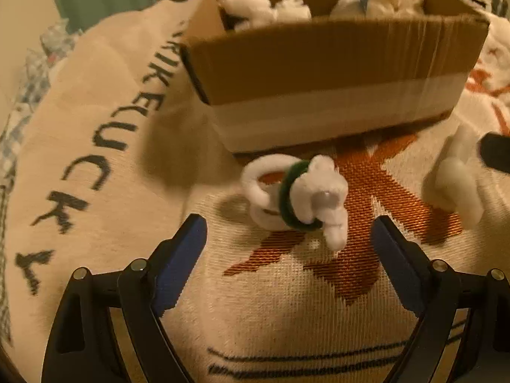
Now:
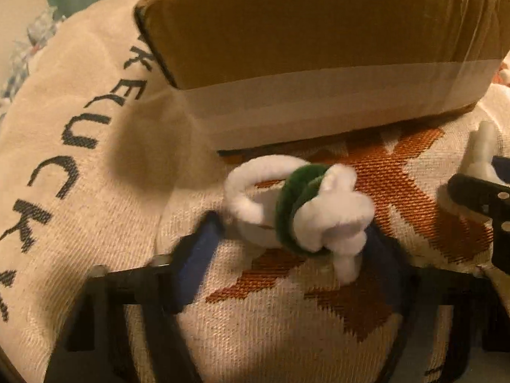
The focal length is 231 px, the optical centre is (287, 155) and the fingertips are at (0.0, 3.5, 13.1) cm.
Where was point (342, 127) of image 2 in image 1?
[329, 134]
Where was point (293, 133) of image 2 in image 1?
[292, 138]
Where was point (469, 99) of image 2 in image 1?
[440, 108]
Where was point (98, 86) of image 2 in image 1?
[120, 97]
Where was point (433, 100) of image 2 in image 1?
[404, 111]
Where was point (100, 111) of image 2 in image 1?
[126, 119]
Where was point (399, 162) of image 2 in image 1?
[378, 161]
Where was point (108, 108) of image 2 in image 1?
[133, 118]
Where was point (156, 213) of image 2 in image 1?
[180, 204]
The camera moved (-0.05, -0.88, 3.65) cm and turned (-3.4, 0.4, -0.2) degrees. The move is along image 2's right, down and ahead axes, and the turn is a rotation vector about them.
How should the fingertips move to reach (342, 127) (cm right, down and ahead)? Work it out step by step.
Same point in image 1: (329, 134)
Lens distortion: small
Corrected for the turn = (329, 134) rotated by (3.4, -0.4, 0.2) degrees = (328, 120)
Shift in x = 328 − 342 = -14 px
Pixels from centre = 328 − 287 = 41 px
Depth = (focal length × move right − pixels from centre × move ahead) ÷ shift = (231 × (-0.05) − 41 × 3.65) ÷ (-14) = (-11.55 − 149.65) ÷ (-14) = -161.2 ÷ (-14) = 11.5 cm
Right of the camera = (x − centre x) × depth ÷ focal length = (342 − 287) × 11.5 ÷ 231 = 2.7 cm
Down from the camera = (y − centre y) × depth ÷ focal length = (127 − 155) × 11.5 ÷ 231 = -1.4 cm
From the fingertips = (right, down, depth) − fingertips = (2.7, -1.4, 11.5) − (0.0, 3.5, 13.1) = (2.7, -4.9, -1.6) cm
Between the fingers? no
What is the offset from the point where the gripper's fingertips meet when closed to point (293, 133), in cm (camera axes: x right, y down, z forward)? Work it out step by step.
Same point in image 1: (292, 138)
Lens distortion: small
Corrected for the turn = (292, 138) rotated by (3.4, -0.4, 0.2) degrees = (290, 124)
Shift in y = 124 − 133 = -9 px, too small to triangulate
Estimated depth ≈ 11.6 cm
Right of the camera = (x − centre x) × depth ÷ focal length = (293 − 287) × 11.6 ÷ 231 = 0.3 cm
Down from the camera = (y − centre y) × depth ÷ focal length = (133 − 155) × 11.6 ÷ 231 = -1.1 cm
From the fingertips = (right, down, depth) − fingertips = (0.3, -1.1, 11.6) − (0.0, 3.5, 13.1) = (0.3, -4.6, -1.5) cm
Between the fingers? no
